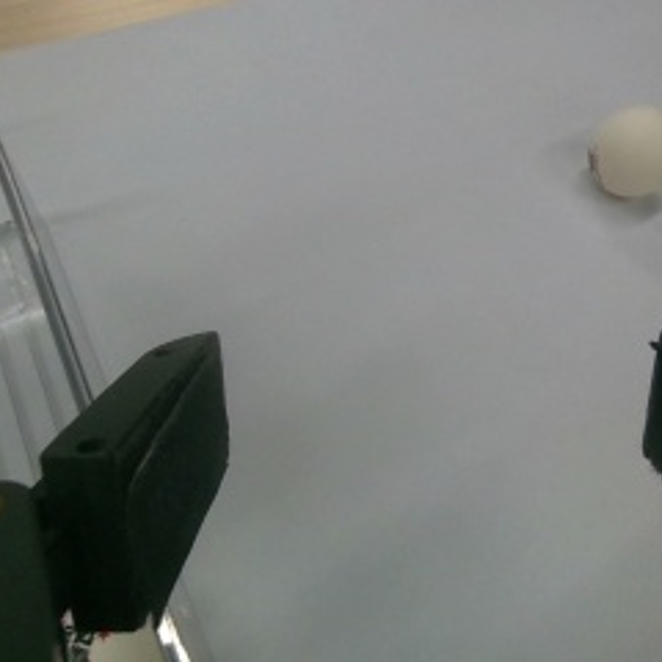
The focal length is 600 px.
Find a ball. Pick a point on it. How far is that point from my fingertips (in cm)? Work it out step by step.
Where the fingertips would meet: pixel (429, 371), depth ~ 11.4 cm
Ball: pixel (633, 153), depth ~ 25.8 cm
Forward = object depth - fingertip depth = 25.8 - 11.4 = 14.4 cm
Right of the fingertips ~ 10.0 cm
Down from the fingertips ~ -8.5 cm
Straight-line distance = sqrt(forward**2 + right**2 + down**2) = sqrt(14.4**2 + 10.0**2 + (-8.5)**2) = 19.5 cm
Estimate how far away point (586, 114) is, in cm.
31.7
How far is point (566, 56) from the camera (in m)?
0.345
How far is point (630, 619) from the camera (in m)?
0.181
